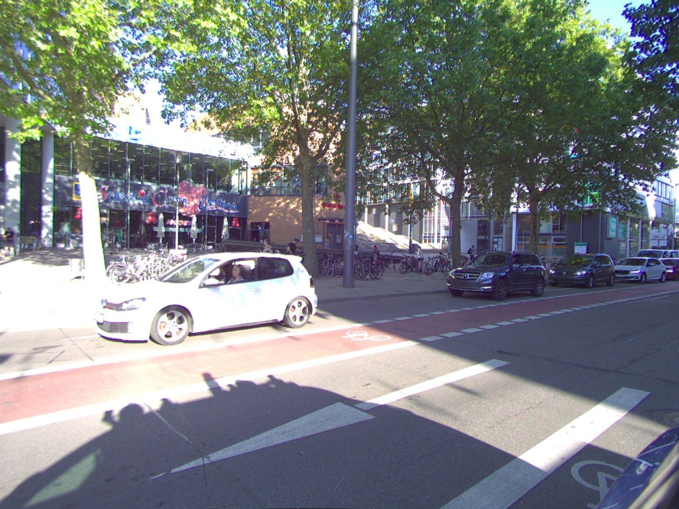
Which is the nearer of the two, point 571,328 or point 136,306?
point 136,306

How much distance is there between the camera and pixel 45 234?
106 ft

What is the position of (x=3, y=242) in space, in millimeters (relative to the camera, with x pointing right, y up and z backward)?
(-20761, 714, -24577)

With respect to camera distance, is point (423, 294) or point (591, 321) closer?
point (591, 321)

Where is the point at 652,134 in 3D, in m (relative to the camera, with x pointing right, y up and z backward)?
(19.81, 7.34, -28.18)

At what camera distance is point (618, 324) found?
30.7 feet

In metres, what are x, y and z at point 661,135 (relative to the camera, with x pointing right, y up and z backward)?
(20.09, 7.21, -27.83)

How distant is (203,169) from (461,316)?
3774cm

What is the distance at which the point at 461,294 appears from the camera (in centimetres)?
1528

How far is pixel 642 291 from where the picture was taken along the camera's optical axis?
17940 millimetres

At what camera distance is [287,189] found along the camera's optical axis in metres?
46.5

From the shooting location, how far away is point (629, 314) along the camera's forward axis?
10.9m

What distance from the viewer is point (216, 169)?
43.3 meters

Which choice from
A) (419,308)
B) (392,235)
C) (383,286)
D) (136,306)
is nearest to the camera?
(136,306)

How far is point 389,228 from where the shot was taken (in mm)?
80824

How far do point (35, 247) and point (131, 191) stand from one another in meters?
9.79

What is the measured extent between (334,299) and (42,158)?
3202 cm

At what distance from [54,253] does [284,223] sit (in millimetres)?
21933

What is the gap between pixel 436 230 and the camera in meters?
71.7

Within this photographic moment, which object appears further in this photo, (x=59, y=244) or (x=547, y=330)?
(x=59, y=244)

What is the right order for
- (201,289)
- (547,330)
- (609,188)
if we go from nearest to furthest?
(201,289) < (547,330) < (609,188)

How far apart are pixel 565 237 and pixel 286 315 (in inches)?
2524

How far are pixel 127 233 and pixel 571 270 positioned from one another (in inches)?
1341
